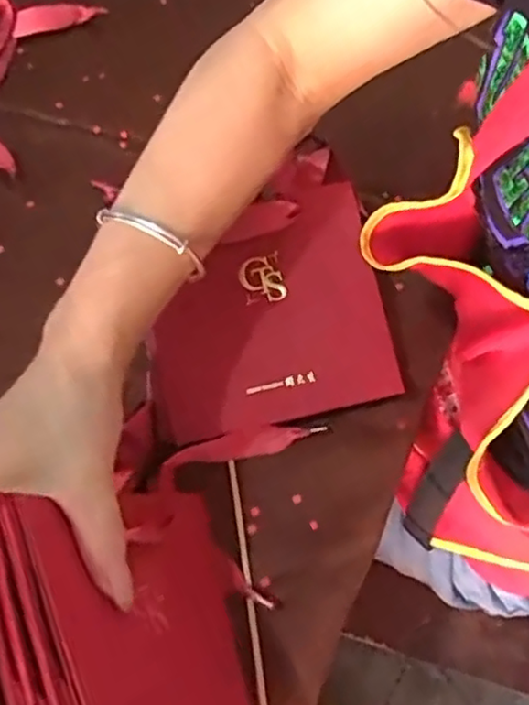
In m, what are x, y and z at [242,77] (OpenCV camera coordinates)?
(-0.010, -0.135, 0.317)

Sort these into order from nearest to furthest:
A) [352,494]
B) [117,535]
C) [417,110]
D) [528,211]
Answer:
[528,211], [117,535], [352,494], [417,110]

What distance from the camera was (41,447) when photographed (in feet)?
0.955

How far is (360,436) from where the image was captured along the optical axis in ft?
1.326

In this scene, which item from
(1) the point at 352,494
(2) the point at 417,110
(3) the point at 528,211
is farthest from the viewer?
(2) the point at 417,110

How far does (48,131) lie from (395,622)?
503 mm

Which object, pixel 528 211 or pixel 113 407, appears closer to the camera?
pixel 528 211

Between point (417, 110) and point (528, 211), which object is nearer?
point (528, 211)

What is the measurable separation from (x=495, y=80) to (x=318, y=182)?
0.171 metres

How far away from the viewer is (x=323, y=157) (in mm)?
428

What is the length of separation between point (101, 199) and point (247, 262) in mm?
141

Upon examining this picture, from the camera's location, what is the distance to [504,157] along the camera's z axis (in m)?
0.252

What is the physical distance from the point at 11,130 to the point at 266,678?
0.412 meters

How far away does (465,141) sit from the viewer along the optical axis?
287 millimetres

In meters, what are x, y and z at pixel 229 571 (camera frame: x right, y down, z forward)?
(-0.018, 0.123, 0.383)

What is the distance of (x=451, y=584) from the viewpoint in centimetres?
51.4

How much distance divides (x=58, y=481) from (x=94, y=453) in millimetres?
18

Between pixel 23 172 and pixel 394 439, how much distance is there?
0.323 metres

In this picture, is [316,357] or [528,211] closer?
[528,211]

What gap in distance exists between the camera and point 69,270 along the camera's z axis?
1.550 ft

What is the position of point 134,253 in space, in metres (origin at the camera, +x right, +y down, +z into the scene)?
(-0.061, -0.048, 0.317)

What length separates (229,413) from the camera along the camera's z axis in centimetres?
39.8

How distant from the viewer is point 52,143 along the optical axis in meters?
0.500
